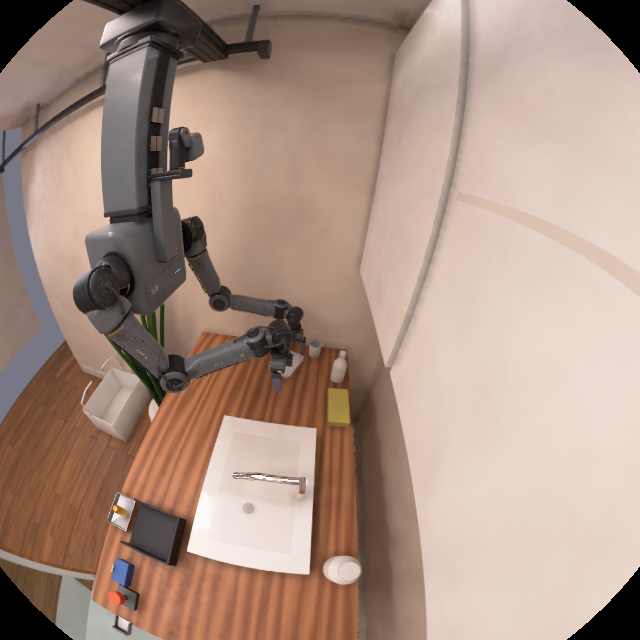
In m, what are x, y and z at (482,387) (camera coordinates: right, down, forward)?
(0.217, 0.090, 0.267)

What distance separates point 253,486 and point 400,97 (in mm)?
1486

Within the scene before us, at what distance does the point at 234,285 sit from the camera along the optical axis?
126.1 centimetres

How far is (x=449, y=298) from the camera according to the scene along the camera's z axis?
15.15 inches

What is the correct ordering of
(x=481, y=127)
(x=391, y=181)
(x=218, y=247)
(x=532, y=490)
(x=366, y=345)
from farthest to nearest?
(x=366, y=345) → (x=218, y=247) → (x=391, y=181) → (x=481, y=127) → (x=532, y=490)

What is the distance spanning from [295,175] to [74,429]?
2.802m

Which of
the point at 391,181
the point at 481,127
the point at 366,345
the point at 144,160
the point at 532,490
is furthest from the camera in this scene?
the point at 366,345

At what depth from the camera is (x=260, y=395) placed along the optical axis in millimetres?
1122

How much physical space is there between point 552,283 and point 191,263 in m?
1.040

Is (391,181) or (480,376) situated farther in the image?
(391,181)

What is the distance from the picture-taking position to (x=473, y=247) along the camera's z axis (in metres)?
0.315

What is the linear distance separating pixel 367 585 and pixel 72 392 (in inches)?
124.98

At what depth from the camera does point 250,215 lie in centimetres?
104.7

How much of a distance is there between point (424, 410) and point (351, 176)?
3.147 ft

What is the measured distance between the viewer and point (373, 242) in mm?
937

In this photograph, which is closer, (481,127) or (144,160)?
(481,127)

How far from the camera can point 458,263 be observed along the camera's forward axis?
36.0cm

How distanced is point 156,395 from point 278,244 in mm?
1294

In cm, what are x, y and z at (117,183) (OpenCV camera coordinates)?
(-53.2, -35.9, 41.0)

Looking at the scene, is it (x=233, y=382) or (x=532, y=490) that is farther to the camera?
(x=233, y=382)

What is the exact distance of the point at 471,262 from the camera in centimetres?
32.1

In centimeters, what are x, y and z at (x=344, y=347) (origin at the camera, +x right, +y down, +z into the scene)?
(15.0, 16.8, 148.0)

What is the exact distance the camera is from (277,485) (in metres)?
0.724
